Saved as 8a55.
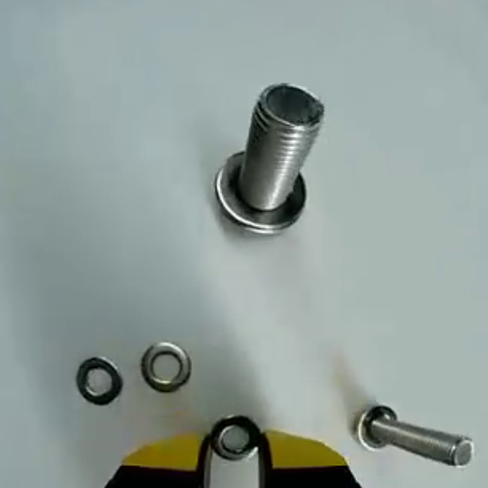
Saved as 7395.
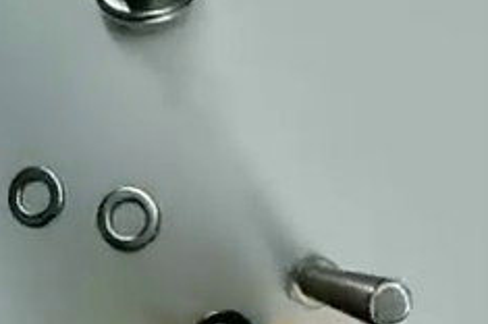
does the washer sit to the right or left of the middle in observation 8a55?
left
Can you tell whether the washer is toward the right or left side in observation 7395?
left
